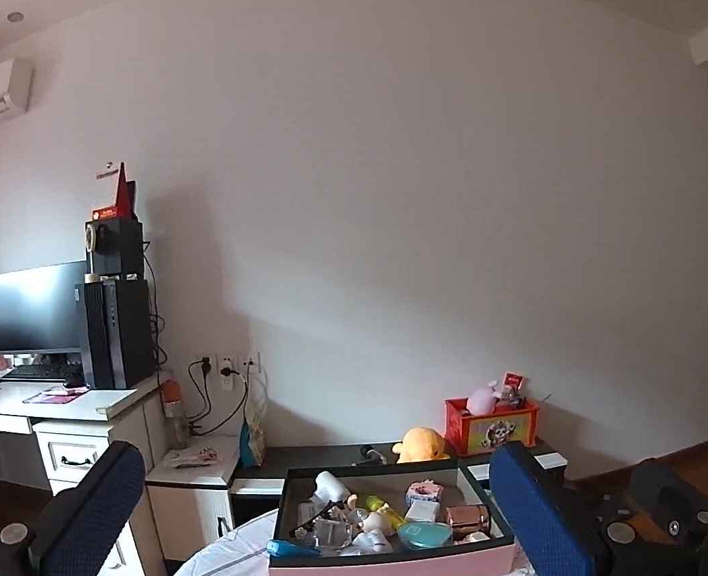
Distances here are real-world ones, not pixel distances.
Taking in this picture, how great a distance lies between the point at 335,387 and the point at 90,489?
154.6 centimetres

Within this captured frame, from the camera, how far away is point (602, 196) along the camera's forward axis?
5.559 feet

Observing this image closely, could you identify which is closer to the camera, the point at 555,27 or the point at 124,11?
the point at 124,11

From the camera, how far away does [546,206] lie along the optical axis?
166.7cm

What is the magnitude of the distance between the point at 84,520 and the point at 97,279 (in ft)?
4.546

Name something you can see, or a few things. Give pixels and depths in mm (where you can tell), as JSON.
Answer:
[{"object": "yellow tube", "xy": [381, 503]}, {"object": "rose-gold cylinder", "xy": [468, 516], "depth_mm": 464}, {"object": "blue pen-like tube", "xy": [293, 549], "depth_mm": 383}, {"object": "teal oval case", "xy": [421, 534], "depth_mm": 441}, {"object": "white bottle", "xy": [331, 483], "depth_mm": 558}]

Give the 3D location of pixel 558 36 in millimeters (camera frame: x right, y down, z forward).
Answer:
(1092, -1322, 1692)

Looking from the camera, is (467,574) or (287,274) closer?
(467,574)

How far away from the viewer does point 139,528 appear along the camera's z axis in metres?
1.054

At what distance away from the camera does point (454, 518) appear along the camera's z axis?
0.461 meters

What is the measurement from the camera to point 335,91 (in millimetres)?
1605

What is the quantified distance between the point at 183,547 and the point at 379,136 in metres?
1.735

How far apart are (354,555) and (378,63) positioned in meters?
1.769

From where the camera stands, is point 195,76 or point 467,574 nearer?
point 467,574

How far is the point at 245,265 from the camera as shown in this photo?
5.126 feet

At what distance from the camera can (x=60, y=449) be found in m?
0.971

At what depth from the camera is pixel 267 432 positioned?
155.9cm

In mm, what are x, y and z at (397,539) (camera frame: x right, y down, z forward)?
(62, 316, 460)
